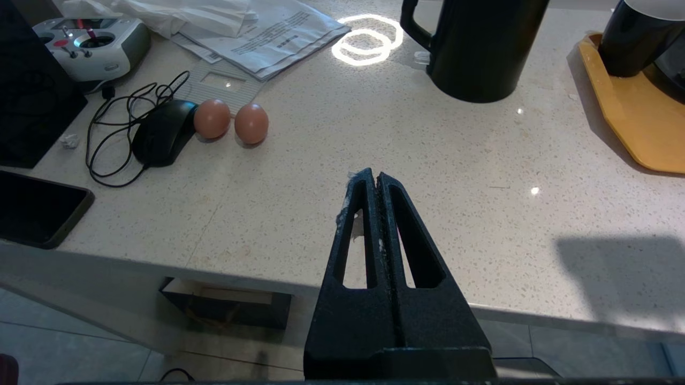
Write the position of the black kettle relative to the camera as x, y, z, in inches, using the axes x right, y down, z forward.

[7.0, -7.9, 17.8]

Taking the camera as the origin, where is the egg? Express it as x, y, z in inches along x right, y down, z forward.

[-4.7, -4.1, 17.7]

Camera-frame coordinates of the black mug (x right, y down, z forward), in inches?

[16.2, -9.2, 18.4]

